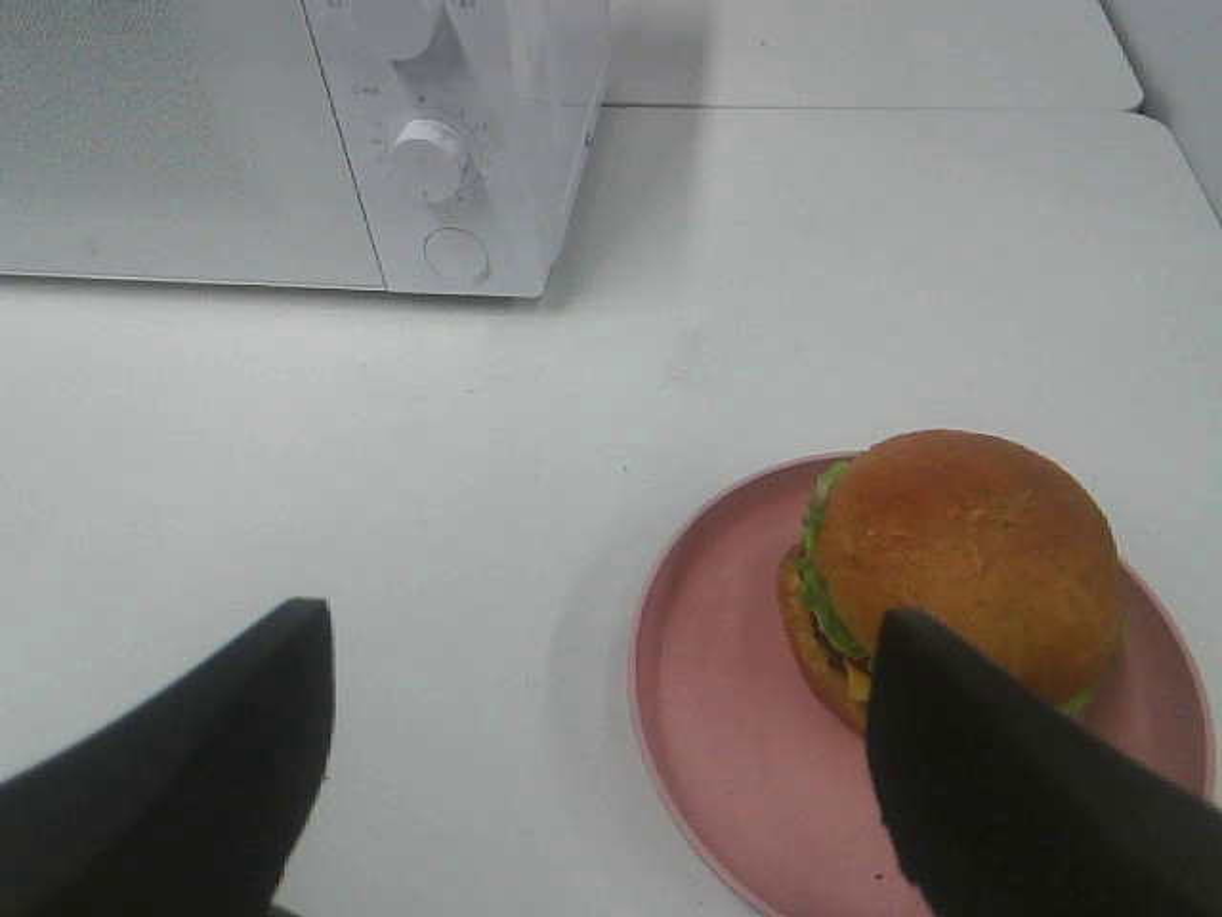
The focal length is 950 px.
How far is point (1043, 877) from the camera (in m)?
0.084
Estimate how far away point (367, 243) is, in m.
0.524
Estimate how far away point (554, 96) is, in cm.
52.7
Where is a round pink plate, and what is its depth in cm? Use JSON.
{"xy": [716, 717], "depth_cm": 37.1}
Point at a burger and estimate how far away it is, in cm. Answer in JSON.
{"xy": [965, 545], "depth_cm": 30.1}
